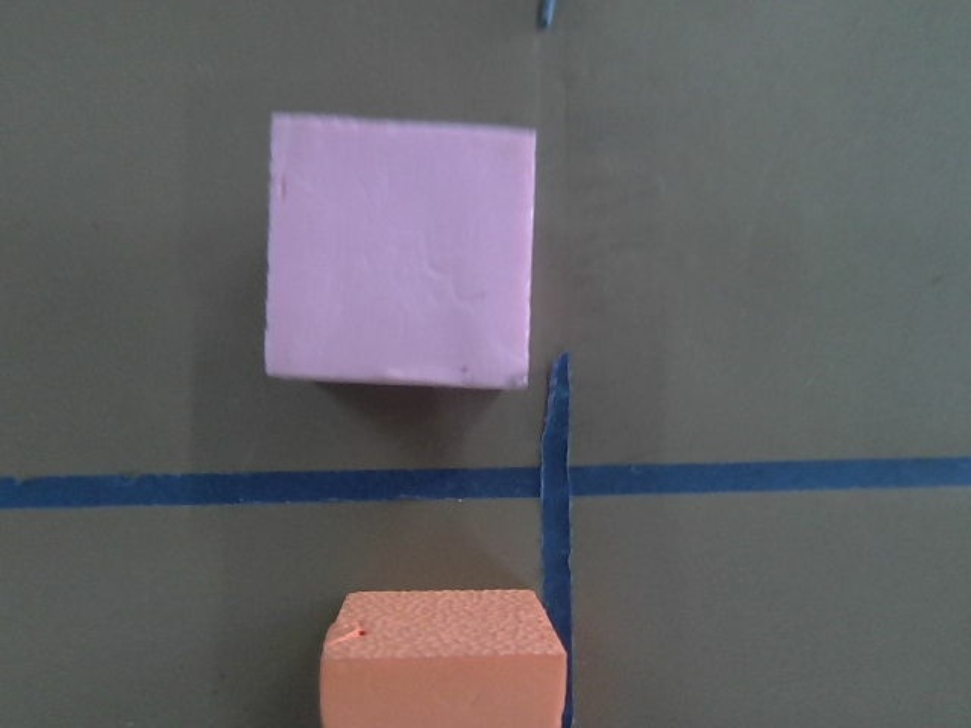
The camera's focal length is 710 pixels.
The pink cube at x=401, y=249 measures 6 centimeters across.
